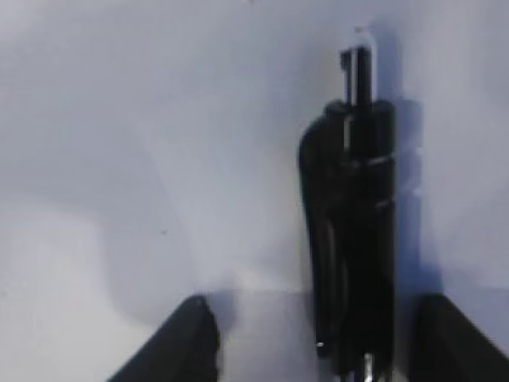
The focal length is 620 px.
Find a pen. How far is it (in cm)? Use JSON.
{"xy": [348, 145], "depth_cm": 9.8}
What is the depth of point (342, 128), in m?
0.097
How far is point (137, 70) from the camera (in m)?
0.106
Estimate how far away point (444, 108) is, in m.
0.106
